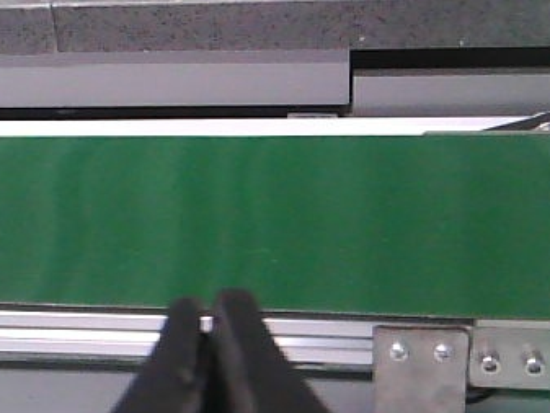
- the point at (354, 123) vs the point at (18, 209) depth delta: 23 centimeters.
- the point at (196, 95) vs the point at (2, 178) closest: The point at (2, 178).
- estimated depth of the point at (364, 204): 37 centimeters.
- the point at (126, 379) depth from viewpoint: 38 centimeters.
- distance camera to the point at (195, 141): 43 centimeters.
